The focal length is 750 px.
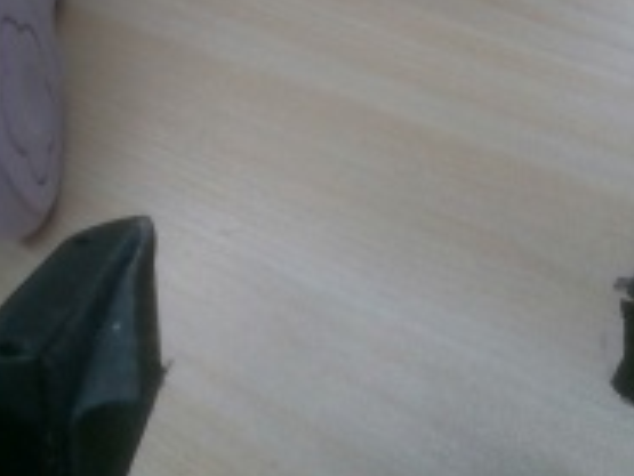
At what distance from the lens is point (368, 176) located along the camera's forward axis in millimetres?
173

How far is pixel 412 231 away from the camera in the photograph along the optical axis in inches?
6.41

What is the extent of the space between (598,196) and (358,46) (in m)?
0.076

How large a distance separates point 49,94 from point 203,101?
0.126 ft

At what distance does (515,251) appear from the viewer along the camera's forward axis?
0.512 feet

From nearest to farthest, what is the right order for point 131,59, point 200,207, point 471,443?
point 471,443, point 200,207, point 131,59

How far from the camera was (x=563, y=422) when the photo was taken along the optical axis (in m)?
0.134

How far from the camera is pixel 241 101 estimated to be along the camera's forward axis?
0.194 metres

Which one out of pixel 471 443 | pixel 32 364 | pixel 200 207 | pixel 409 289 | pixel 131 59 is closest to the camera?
pixel 32 364

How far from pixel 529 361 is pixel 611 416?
0.056ft

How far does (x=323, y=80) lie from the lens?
0.194 meters

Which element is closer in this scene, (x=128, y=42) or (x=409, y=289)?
(x=409, y=289)

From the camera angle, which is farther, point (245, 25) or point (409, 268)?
point (245, 25)

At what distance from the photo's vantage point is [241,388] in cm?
14.7

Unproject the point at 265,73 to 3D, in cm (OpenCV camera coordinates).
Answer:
(-1.4, -4.4, 19.8)

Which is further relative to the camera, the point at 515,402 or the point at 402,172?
the point at 402,172

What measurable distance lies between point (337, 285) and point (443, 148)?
0.044 meters

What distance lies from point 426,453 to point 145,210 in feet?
0.282

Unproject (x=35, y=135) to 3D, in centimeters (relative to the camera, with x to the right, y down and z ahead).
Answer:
(-6.3, -2.3, 16.6)

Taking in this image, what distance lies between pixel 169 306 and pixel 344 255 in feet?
0.128

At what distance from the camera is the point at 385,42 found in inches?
7.83

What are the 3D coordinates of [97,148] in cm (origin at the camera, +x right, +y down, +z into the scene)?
(-5.6, -2.3, 19.1)

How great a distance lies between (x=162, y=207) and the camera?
17.6 centimetres
